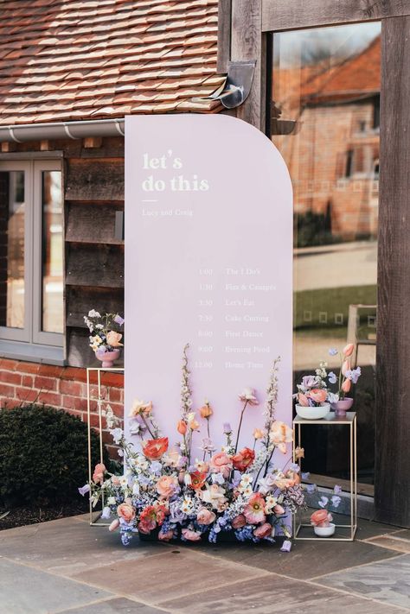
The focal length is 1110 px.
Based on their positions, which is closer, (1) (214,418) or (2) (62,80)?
(1) (214,418)

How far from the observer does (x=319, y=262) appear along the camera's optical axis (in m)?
7.09

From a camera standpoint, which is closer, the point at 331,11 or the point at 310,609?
the point at 310,609

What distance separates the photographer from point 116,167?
7395 mm

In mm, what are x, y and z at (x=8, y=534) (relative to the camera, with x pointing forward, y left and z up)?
(6129, 1091, -1266)

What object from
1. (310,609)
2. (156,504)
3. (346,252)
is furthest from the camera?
(346,252)

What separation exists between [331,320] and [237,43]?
1.85 meters

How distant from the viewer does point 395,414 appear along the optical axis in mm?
6137

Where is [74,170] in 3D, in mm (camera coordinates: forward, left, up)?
(7637, 899, 944)

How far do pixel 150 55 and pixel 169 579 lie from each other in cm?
363

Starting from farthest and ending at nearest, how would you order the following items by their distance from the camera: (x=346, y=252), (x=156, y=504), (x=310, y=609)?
(x=346, y=252), (x=156, y=504), (x=310, y=609)

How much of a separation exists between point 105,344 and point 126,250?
2.35 ft

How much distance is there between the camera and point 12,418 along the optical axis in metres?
6.88

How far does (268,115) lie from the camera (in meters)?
6.69

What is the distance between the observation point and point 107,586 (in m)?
5.12

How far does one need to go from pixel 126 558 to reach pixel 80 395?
2.15 meters

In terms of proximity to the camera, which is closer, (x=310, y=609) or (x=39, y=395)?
(x=310, y=609)

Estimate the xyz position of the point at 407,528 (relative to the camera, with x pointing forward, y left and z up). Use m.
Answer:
(6.16, -1.13, -1.23)

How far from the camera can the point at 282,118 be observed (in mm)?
6867

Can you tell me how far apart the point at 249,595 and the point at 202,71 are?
11.1 feet

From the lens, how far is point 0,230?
8484 millimetres

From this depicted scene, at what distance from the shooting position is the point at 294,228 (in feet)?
23.1

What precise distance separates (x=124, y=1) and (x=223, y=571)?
425 centimetres
